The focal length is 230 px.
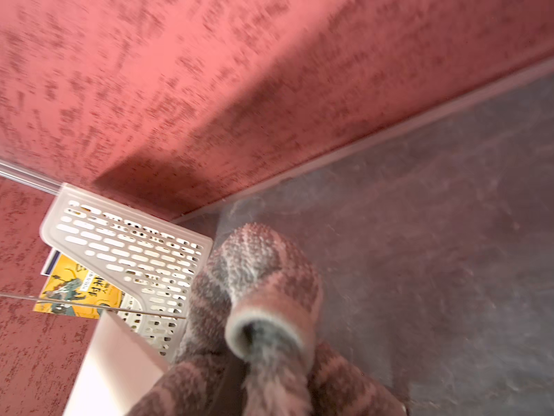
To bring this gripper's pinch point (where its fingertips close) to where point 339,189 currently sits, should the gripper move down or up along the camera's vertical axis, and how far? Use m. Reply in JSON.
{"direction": "up", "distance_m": 0.072}

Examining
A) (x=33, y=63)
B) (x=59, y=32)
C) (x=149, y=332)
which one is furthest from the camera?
(x=149, y=332)

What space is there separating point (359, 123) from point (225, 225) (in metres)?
0.314

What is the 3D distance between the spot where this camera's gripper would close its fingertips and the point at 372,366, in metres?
0.176

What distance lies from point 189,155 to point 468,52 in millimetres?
410

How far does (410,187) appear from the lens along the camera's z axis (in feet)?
0.835

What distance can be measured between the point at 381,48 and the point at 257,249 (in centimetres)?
24.7

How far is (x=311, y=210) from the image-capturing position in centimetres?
33.9

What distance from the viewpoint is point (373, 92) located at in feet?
0.923

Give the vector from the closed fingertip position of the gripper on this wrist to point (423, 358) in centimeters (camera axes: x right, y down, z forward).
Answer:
(12.4, 6.4, 10.3)

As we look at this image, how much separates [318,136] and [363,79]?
0.099m

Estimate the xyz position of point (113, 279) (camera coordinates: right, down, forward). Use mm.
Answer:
(-276, 112, 374)

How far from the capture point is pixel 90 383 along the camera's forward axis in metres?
0.216

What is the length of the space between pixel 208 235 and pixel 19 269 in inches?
20.37

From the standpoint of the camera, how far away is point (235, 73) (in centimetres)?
27.5

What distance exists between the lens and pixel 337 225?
0.984 ft

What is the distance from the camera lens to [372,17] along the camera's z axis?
21.4 centimetres

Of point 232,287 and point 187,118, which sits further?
point 187,118

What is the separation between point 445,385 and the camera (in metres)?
0.185

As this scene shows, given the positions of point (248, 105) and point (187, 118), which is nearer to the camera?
point (248, 105)

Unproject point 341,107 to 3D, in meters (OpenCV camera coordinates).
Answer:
(0.081, -0.120, 0.304)

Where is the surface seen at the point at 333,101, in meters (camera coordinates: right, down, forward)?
(0.071, -0.125, 0.298)

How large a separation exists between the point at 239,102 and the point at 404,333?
303 millimetres

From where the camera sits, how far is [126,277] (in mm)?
387

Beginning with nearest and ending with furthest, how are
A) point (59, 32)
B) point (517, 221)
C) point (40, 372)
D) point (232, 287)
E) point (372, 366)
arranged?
point (232, 287) < point (517, 221) < point (372, 366) < point (59, 32) < point (40, 372)

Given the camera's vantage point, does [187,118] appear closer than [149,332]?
Yes

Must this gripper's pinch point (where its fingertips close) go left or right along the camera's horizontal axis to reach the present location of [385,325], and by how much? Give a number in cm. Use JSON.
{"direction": "right", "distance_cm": 10.6}
